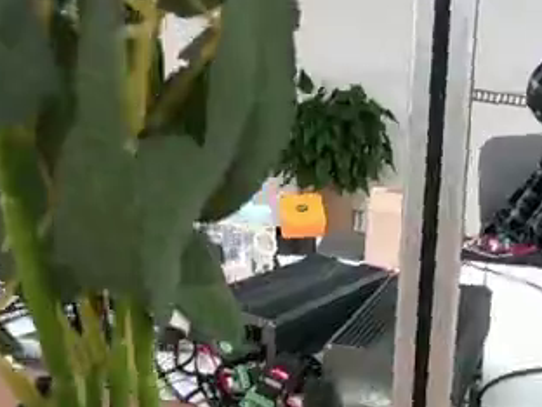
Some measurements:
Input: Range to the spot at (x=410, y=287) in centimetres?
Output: 48.1 cm.
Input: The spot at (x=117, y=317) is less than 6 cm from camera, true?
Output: No.
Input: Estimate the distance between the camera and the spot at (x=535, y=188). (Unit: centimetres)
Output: 180.0 cm.
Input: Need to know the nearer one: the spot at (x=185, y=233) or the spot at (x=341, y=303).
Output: The spot at (x=185, y=233).
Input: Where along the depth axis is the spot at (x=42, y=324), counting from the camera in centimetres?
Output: 12.0 cm.
